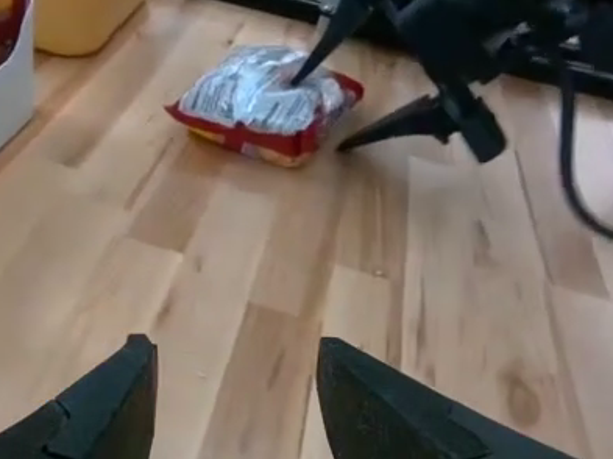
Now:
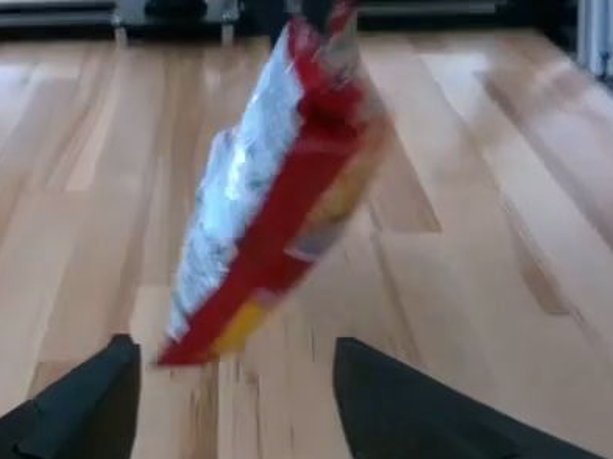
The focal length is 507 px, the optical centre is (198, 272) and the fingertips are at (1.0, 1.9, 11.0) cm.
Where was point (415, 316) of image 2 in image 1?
[578, 370]
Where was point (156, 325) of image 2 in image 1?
[350, 302]
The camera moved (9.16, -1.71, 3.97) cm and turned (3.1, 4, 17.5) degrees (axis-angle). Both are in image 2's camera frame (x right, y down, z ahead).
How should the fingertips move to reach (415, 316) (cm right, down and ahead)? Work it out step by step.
In image 1: (578, 370)
Lens distortion: small
Without the rotation = (578, 370) rotated by (-3.1, -4, -17.5) degrees = (543, 284)
Shift in x = 543 - 415 = 128 px
Pixels from centre = 543 - 198 = 345 px
Depth = (focal length * move right - pixels from centre * move ahead) / shift = (507 * 9.16 - 345 * 3.97) / 128 = (4644.12 - 1369.65) / 128 = 3274.47 / 128 = 25.6 cm
Right of the camera = (x - centre x) * depth / focal length = (415 - 198) * 25.6 / 507 = 11.0 cm
Down from the camera = (y - centre y) * depth / focal length = (316 - 272) * 25.6 / 507 = 2.2 cm
Offset = (right, down, depth) - fingertips = (11.0, 2.2, 25.6) - (1.0, 1.9, 11.0) = (10.0, 0.3, 14.6) cm
Would closing now pinch that exact spot? no
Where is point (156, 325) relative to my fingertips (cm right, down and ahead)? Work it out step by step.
In image 1: (350, 302)
Lens distortion: small
Without the rotation = (350, 302) rotated by (-3.1, -4, -17.5) degrees = (319, 287)
Shift in x = 319 - 156 = 163 px
Pixels from centre = 319 - 198 = 121 px
Depth = (focal length * move right - pixels from centre * move ahead) / shift = (507 * 9.16 - 121 * 3.97) / 163 = (4644.12 - 480.37) / 163 = 4163.75 / 163 = 25.5 cm
Right of the camera = (x - centre x) * depth / focal length = (156 - 198) * 25.5 / 507 = -2.1 cm
Down from the camera = (y - centre y) * depth / focal length = (325 - 272) * 25.5 / 507 = 2.7 cm
Offset = (right, down, depth) - fingertips = (-2.1, 2.7, 25.5) - (1.0, 1.9, 11.0) = (-3.1, 0.8, 14.5) cm
Would closing now pinch that exact spot? no
